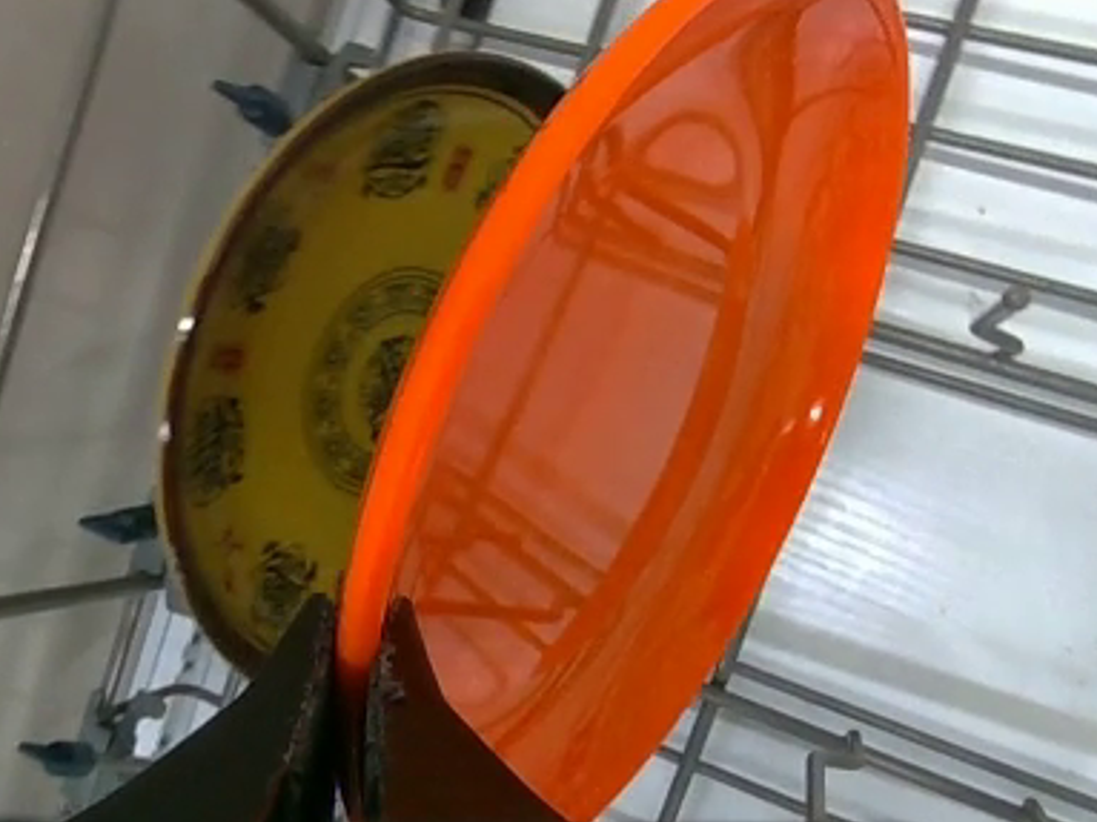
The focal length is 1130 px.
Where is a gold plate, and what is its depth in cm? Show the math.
Location: (330, 256)
Edge pixels: (189, 600), (437, 56)
Apparent size = sqrt((437 - 189)^2 + (600 - 56)^2) = 598 px
Actual size: about 12.0 cm
Distance = focal length * actual size / apparent size = 1130 * 12.0 / 598 = 22.7 cm
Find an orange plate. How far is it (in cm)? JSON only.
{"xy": [622, 390], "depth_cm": 19.9}
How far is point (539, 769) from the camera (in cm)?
20.5
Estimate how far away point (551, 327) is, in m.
0.176
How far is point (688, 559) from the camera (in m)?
0.228
